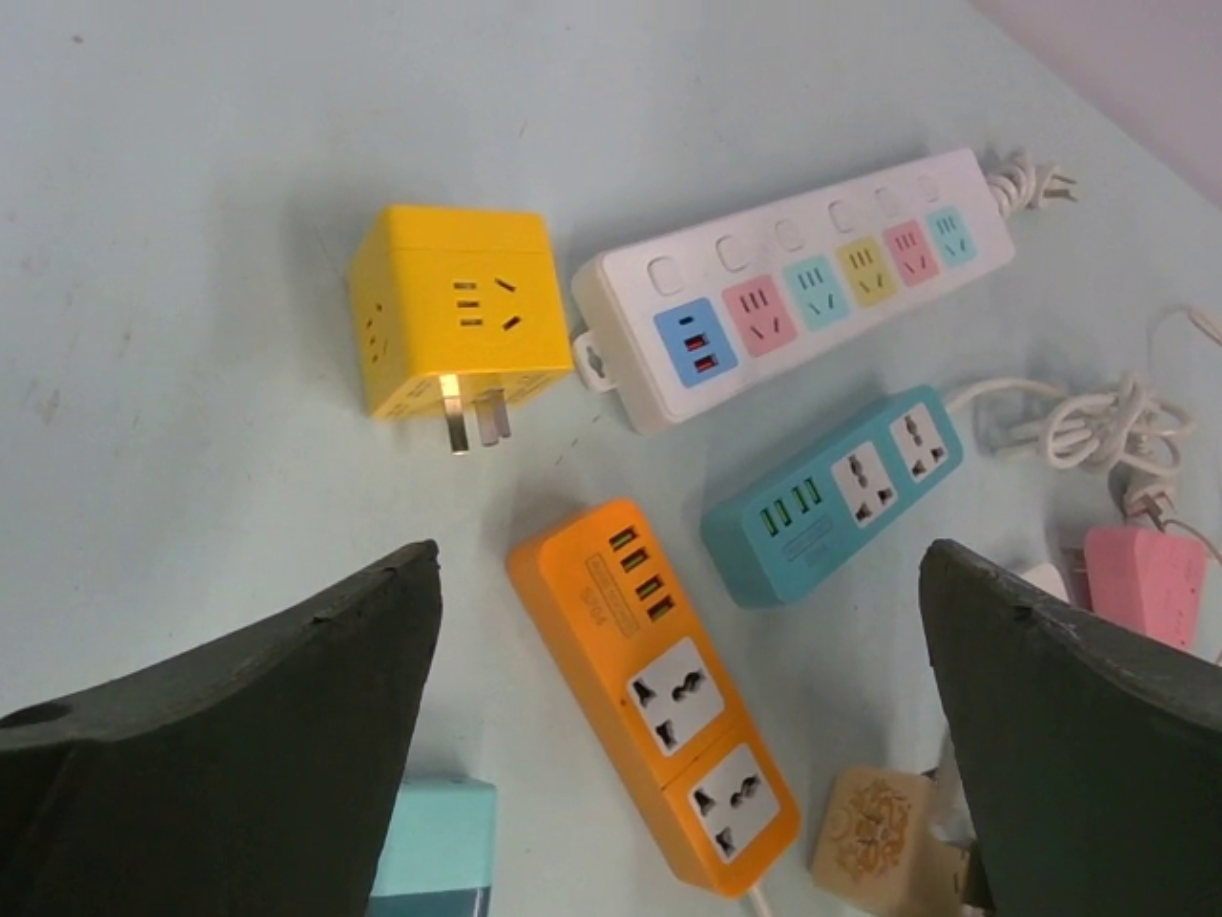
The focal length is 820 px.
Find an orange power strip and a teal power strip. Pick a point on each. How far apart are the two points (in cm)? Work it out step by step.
Orange power strip: at (592, 574), depth: about 30.6 cm
Teal power strip: at (783, 533), depth: about 36.3 cm
Gap across the image: about 7.8 cm
Depth gap = 36.3 - 30.6 = 5.7 cm
Straight-line distance = sqrt(gap across the image^2 + depth gap^2) = sqrt(7.8^2 + 5.7^2) = 9.7 cm
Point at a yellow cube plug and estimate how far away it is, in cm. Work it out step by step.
Position in the image: (451, 272)
Edges: (358, 339), (562, 308)
Size in the image = sqrt((562 - 358)^2 + (339 - 308)^2) = 206 px
Physical size: about 7.3 cm
Depth = focal length * physical size / size in the image = 820 * 7.3 / 206 = 29.1 cm
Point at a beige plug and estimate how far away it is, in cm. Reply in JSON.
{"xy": [884, 864], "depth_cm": 34.2}
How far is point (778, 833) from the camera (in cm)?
32.9
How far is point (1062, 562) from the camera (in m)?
0.525
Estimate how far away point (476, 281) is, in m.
0.274
